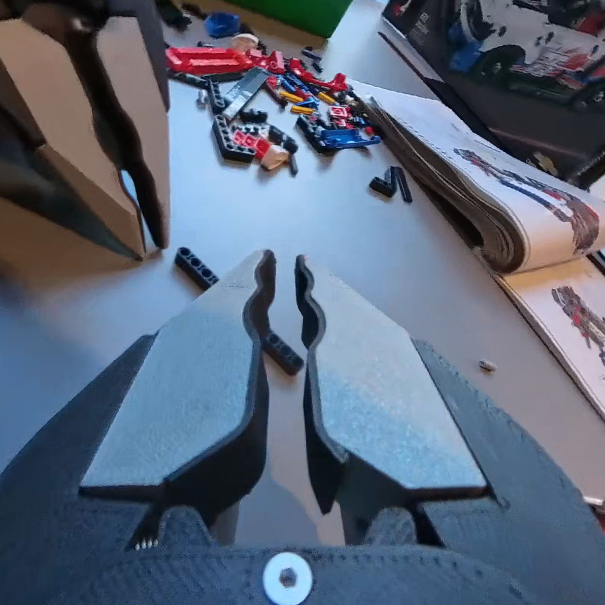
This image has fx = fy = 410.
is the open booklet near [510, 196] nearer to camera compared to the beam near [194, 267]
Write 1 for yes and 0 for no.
0

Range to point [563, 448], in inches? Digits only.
10.4

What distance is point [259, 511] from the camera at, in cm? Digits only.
16.0

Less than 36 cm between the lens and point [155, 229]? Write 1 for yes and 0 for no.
1

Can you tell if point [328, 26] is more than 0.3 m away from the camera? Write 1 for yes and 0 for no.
1

